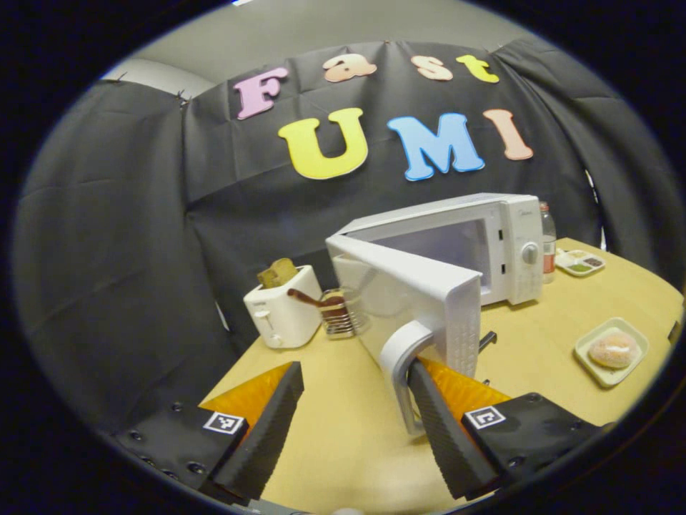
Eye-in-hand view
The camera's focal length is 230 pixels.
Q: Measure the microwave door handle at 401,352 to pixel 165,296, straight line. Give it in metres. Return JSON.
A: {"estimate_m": 0.888}
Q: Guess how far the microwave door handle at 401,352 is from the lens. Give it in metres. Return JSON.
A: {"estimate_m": 0.128}
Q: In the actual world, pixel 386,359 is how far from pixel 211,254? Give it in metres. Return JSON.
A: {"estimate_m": 0.976}
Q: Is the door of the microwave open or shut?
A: It is open.
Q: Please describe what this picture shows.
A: A two-jawed gripper is at the handle of an open white microwave on a light wooden table, with a toaster, a bottle and small dishes of food nearby and colourful letters reading "Fast UMI" on a black curtain behind.
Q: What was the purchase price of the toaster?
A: The photo cannot show that.
